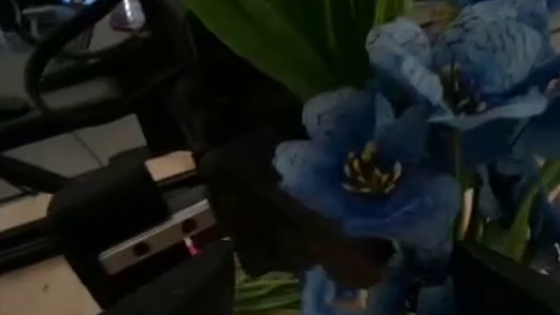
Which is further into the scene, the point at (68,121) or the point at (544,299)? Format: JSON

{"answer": "point at (68,121)"}

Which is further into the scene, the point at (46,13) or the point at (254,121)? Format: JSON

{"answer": "point at (46,13)"}

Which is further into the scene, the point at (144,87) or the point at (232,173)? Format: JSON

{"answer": "point at (144,87)"}

